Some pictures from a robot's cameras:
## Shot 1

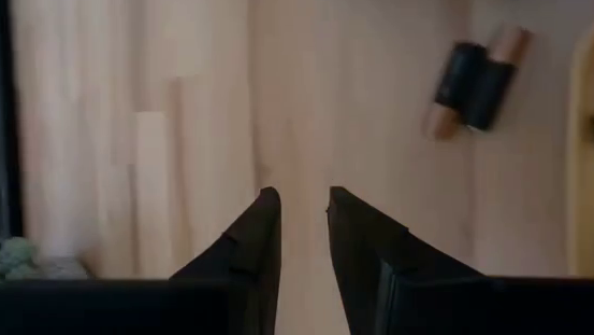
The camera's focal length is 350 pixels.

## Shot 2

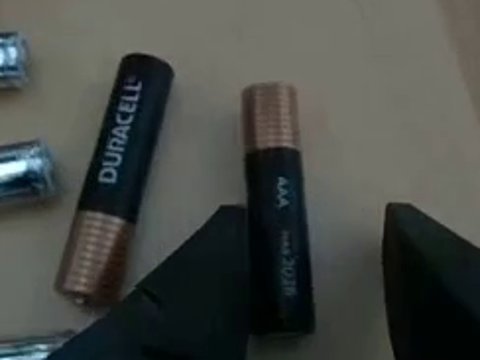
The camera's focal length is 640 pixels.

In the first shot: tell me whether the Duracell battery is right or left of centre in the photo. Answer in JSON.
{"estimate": "right"}
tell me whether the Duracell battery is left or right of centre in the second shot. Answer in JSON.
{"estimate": "left"}
